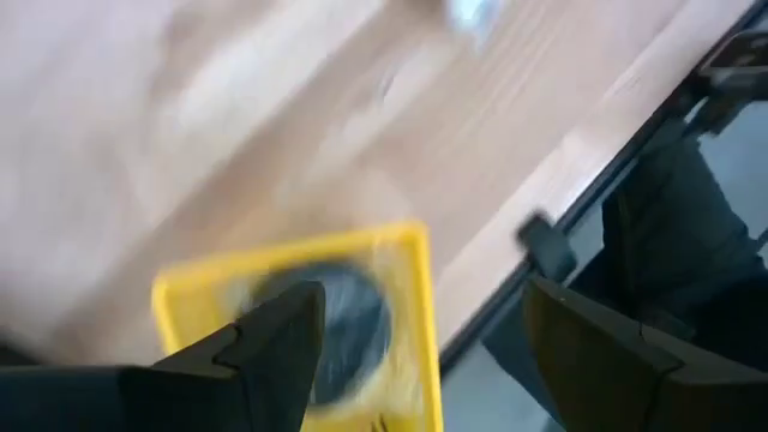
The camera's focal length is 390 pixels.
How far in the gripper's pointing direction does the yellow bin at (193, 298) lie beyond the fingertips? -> 1.8 inches more.
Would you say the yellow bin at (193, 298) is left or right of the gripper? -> Easy: left.
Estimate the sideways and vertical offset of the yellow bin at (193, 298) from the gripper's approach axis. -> It's 3.6 inches to the left and 1.2 inches down in the gripper's frame.
